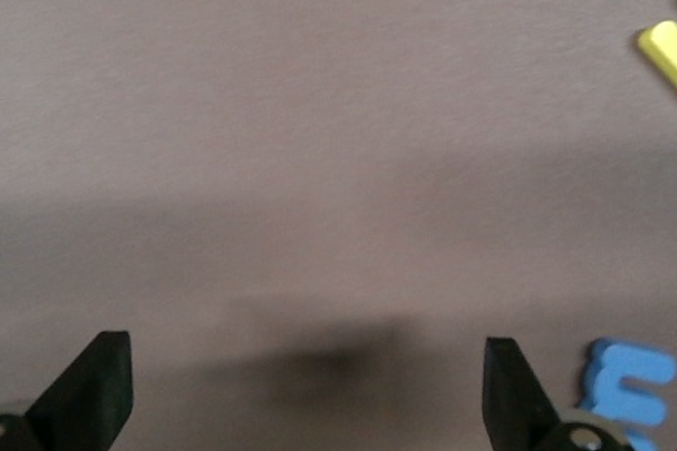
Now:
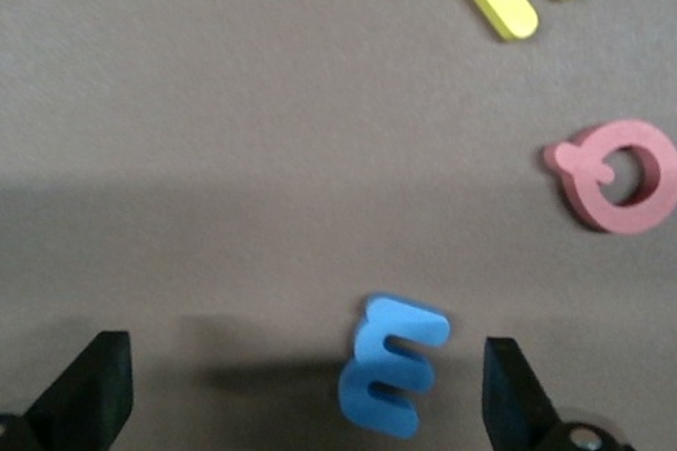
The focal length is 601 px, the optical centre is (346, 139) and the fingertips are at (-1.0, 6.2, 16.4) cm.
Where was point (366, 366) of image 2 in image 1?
[606, 405]
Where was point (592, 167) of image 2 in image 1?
out of view
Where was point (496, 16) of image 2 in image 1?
out of view
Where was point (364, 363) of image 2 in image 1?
[604, 403]
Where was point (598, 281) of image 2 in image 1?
out of view
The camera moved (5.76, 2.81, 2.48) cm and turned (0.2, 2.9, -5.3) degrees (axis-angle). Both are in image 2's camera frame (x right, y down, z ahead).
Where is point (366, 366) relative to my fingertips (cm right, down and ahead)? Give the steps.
Same point in image 1: (606, 405)
Lens distortion: small
Without the rotation = (606, 405) rotated by (-0.2, -2.9, 5.3) degrees = (546, 423)
Parallax in x = 546 - 366 = 180 px
Pixels from centre = 546 - 346 = 200 px
Depth = (focal length × move right - pixels from centre × move ahead) / parallax = (601 × 5.76 - 200 × 2.48) / 180 = (3461.76 - 496) / 180 = 2965.76 / 180 = 16.5 cm
Right of the camera = (x - centre x) × depth / focal length = (366 - 346) × 16.5 / 601 = 0.5 cm
Down from the camera = (y - centre y) × depth / focal length = (366 - 139) × 16.5 / 601 = 6.2 cm
From the fingertips = (right, down, depth) - fingertips = (0.5, 6.2, 16.5) - (-1.0, 6.2, 16.4) = (1.5, 0.0, 0.1) cm
Between the fingers? yes
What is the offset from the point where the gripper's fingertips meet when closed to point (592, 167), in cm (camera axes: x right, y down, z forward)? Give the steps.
Same point in image 1: out of view, so can't triangulate
Estimated depth ≈ 16.8 cm
Right of the camera = (x - centre x) × depth / focal length = (592 - 346) × 16.8 / 601 = 6.9 cm
Down from the camera = (y - centre y) × depth / focal length = (167 - 139) × 16.8 / 601 = 0.8 cm
From the fingertips = (right, down, depth) - fingertips = (6.9, 0.8, 16.8) - (-1.0, 6.2, 16.4) = (7.9, -5.4, 0.4) cm
Between the fingers? no
